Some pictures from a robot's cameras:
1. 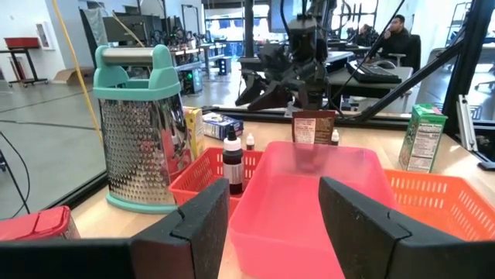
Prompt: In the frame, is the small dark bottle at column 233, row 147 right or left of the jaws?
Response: left

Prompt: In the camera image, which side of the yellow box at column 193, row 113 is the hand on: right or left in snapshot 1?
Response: right

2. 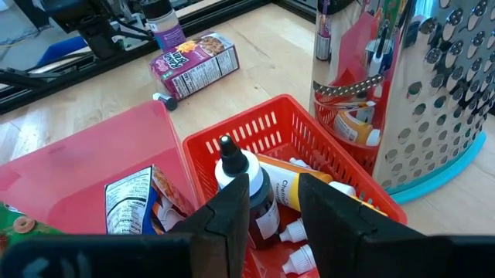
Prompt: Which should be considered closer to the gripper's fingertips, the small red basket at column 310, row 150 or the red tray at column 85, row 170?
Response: the small red basket

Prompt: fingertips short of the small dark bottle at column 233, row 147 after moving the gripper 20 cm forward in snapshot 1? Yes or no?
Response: yes

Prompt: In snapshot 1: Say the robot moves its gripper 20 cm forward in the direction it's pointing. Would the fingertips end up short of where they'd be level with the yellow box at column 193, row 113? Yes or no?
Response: yes

